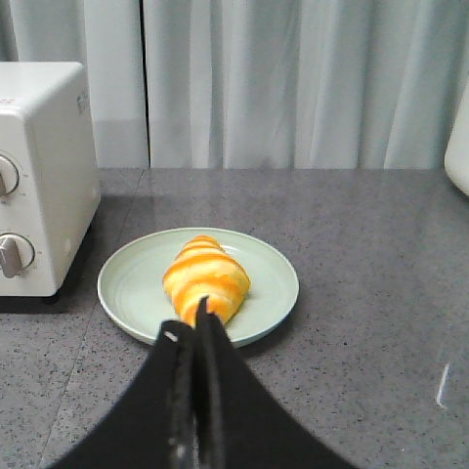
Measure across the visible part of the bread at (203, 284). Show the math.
Physical size ~ 8.0 cm
Endpoints: (176, 257), (233, 314)
Size in pixels = sqrt((233 - 176)**2 + (314 - 257)**2) = 81 px
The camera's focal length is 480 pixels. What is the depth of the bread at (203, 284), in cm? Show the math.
Depth = focal length * physical size / size in pixels = 480 * 8.0 / 81 = 47.4 cm
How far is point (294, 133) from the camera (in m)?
0.754
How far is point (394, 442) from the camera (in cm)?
34.3
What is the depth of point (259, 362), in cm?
41.1
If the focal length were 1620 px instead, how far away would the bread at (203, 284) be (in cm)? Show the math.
Depth = focal length * physical size / size in pixels = 1620 * 8.0 / 81 = 160.0 cm
